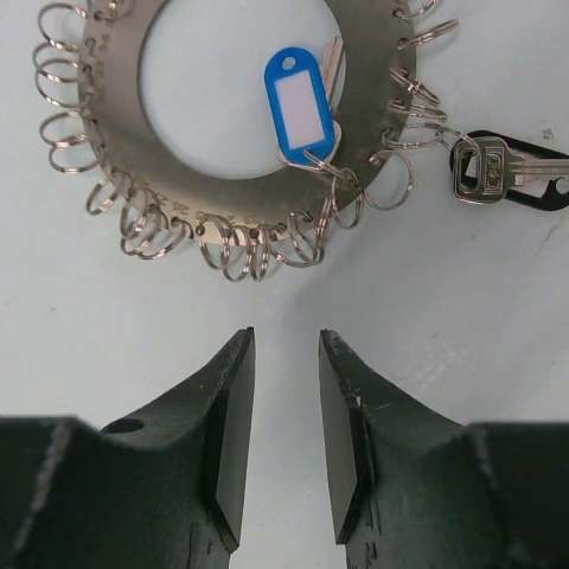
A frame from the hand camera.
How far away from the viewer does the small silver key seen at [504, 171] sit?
17.0 cm
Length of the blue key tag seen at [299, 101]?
4.3 cm
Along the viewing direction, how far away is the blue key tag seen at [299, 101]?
17.7 cm
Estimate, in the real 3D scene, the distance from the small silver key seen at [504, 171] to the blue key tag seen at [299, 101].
8.1 cm
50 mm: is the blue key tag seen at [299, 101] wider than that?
No
